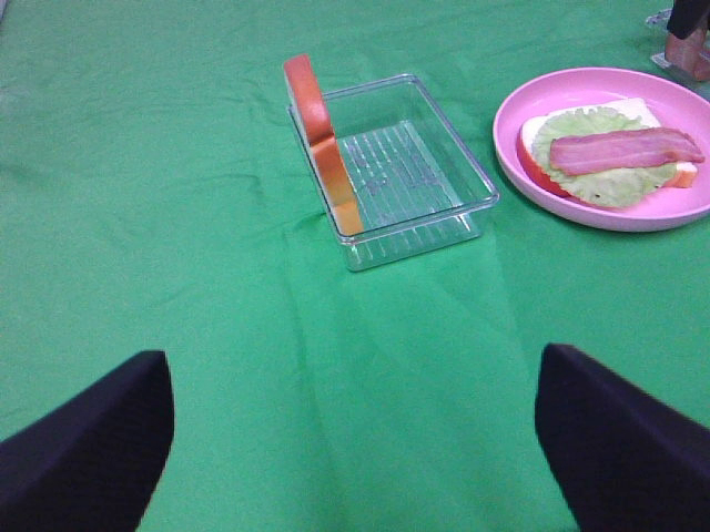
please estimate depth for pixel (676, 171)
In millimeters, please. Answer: 471mm
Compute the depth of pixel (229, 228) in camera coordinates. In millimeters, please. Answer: 492mm
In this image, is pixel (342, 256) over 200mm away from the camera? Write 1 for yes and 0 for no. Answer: 1
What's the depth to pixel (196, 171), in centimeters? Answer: 54.6cm
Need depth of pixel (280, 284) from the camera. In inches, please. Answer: 17.6in
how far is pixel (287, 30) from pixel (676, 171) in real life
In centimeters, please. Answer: 48.9cm
